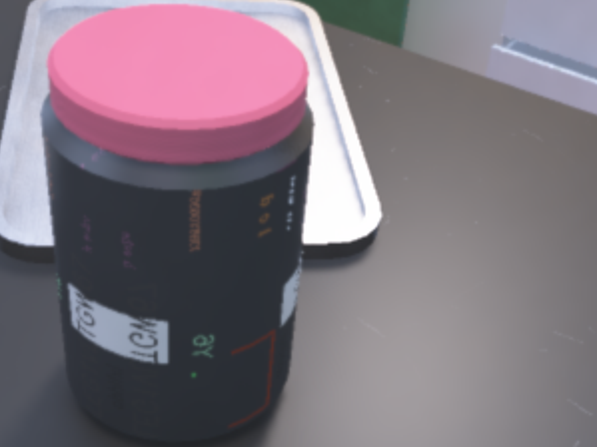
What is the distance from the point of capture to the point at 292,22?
2.088 ft

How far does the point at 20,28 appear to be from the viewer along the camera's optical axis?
0.60 metres

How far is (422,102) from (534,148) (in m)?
0.07

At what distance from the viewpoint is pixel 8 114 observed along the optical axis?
504 mm

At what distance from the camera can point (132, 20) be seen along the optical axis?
1.048 ft

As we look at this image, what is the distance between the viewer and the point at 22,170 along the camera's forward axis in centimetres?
47.8

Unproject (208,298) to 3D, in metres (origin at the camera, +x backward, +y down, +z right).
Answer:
(-0.307, 0.024, -0.028)

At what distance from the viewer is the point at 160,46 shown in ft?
1.01

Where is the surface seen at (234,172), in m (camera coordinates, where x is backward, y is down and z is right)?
(-0.285, -0.015, -0.019)

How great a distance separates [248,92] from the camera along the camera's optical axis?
28.8 centimetres

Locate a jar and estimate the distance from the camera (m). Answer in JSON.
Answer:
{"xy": [176, 214], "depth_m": 0.285}

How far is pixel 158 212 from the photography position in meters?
0.28
